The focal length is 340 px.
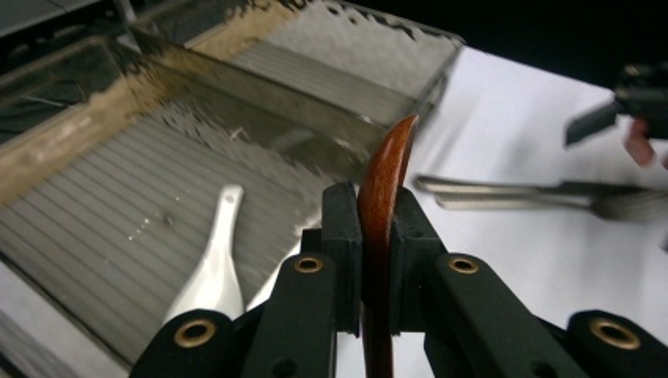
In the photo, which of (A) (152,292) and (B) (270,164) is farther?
(B) (270,164)

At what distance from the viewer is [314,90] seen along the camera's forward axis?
0.37m

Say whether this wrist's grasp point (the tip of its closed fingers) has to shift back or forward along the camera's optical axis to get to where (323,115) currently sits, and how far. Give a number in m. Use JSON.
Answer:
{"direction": "forward", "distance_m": 0.127}

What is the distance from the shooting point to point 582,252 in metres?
0.26

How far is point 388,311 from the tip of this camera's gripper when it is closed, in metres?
0.04

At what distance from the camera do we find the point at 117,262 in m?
0.24

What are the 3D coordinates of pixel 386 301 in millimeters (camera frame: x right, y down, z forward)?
(12, 27, 81)

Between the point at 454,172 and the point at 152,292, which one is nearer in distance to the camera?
the point at 152,292

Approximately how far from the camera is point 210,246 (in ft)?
0.78

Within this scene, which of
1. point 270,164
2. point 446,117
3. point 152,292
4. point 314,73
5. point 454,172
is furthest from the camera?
point 314,73

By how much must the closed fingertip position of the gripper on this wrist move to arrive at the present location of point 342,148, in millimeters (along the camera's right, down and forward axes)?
(-4, -33, 101)

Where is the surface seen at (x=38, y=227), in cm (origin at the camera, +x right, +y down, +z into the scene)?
(-21.9, 2.8, 25.1)

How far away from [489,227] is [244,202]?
0.641ft

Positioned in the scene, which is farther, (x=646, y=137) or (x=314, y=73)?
(x=314, y=73)

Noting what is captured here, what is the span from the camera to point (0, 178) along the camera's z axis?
0.26 m

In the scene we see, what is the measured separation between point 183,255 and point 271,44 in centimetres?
29.0

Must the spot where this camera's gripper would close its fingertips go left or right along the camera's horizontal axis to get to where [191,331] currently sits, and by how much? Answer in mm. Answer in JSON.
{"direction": "left", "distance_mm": 34}

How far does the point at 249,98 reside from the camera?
27.1 centimetres

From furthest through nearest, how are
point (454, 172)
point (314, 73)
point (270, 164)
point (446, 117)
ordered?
point (314, 73) > point (446, 117) > point (454, 172) > point (270, 164)

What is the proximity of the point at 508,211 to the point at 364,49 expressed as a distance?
0.22m

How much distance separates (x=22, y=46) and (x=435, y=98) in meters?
1.96

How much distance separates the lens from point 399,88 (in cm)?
37.1

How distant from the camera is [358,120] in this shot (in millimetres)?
226

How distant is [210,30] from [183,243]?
0.25 meters

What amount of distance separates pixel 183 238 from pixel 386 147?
20.7 cm

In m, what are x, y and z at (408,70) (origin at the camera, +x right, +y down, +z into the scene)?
(0.077, -0.122, 0.351)

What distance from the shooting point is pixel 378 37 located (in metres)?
0.34
